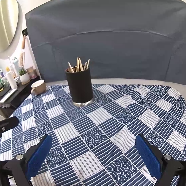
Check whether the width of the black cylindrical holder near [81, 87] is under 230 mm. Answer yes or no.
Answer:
yes
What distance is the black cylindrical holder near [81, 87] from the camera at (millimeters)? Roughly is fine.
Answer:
approximately 436 mm
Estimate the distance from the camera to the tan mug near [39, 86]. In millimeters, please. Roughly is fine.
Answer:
approximately 593 mm
